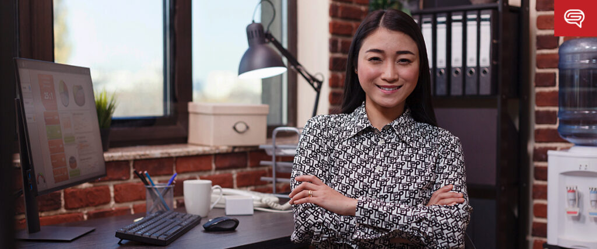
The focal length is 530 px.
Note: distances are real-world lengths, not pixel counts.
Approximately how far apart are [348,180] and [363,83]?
236 mm

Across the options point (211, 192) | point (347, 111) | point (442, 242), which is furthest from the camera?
point (211, 192)

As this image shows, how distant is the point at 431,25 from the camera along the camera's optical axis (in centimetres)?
232

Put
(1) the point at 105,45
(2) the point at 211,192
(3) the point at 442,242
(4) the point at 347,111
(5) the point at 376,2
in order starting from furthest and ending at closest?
(5) the point at 376,2, (1) the point at 105,45, (2) the point at 211,192, (4) the point at 347,111, (3) the point at 442,242

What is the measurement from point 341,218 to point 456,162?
31 centimetres

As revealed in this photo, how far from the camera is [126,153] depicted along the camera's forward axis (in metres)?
1.84

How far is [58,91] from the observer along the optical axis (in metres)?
1.38

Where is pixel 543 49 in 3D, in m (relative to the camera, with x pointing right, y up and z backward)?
(1.09, 0.33, -2.37)

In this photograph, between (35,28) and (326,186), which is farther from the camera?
(35,28)

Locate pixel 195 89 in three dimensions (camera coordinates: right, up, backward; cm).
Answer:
(-44, 15, -229)

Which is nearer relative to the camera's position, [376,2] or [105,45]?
[105,45]

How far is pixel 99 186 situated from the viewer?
1.80 metres

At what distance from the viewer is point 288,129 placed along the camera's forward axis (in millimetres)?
2021

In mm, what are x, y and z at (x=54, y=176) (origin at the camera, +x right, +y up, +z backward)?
(-611, -130, -1334)

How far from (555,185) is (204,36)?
158 cm

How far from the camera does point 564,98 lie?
2361 mm

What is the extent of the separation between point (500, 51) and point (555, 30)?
220mm

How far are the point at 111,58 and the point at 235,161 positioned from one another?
63 cm

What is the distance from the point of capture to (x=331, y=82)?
2518mm

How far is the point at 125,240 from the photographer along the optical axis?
52.1 inches

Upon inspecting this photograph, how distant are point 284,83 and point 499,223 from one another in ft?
3.84

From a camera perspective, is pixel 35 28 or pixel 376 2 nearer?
pixel 35 28

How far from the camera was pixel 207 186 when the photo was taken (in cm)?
163
